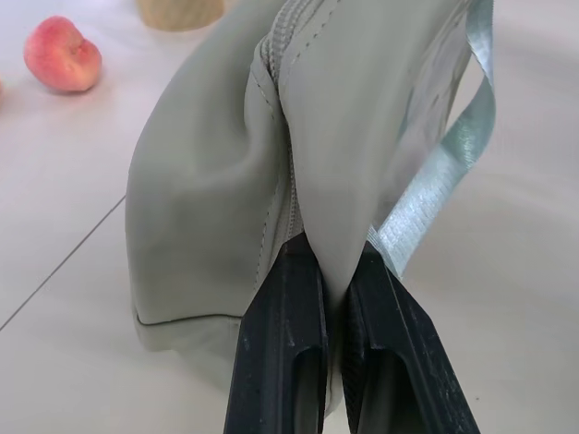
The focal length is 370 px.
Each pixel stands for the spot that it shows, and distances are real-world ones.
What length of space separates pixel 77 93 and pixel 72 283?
0.213m

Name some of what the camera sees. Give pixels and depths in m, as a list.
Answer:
- pouch (271,135): 0.087 m

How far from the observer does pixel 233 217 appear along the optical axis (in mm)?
100

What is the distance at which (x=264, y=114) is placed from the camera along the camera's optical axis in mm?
87

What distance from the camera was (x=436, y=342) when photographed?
6.2 cm

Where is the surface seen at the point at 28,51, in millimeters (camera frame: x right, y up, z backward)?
(-225, 143, -310)

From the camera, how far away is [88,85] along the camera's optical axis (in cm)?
33.9

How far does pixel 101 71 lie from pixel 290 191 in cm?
36.9

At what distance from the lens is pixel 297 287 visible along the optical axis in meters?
0.064

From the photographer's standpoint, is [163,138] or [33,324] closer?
[163,138]

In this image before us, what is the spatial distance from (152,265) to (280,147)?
2.14 inches

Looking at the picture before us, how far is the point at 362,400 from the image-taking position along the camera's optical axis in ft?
0.214

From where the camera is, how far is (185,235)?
0.338 feet

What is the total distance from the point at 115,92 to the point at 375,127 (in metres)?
0.347

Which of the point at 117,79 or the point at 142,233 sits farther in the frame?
the point at 117,79

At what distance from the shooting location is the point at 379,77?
77 millimetres

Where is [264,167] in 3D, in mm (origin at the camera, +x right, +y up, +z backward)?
(-6, 12, -91)

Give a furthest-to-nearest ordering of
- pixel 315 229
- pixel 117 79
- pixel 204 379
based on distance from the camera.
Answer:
pixel 117 79 → pixel 204 379 → pixel 315 229
